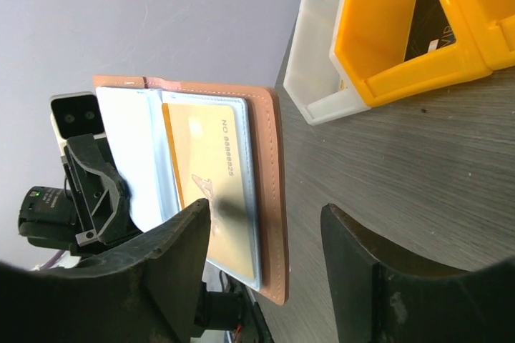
1. Would a block dropped immediately to the image-left of the leather @ (260, 96) crowd the space between the leather @ (260, 96) and the black VIP card @ (430, 36)?
no
2. Suppose a cable pulls the leather @ (260, 96) and the black VIP card @ (430, 36) toward the lens at the same speed. Does the black VIP card @ (430, 36) arrive first?
no
3. If this photo were rotated a quarter turn clockwise, which part would the black VIP card @ (430, 36) end up in, top or bottom?
bottom
4. If a function returns true when its first argument is nearer the camera, does `check(the leather @ (260, 96), the black VIP card @ (430, 36))` return true?
yes
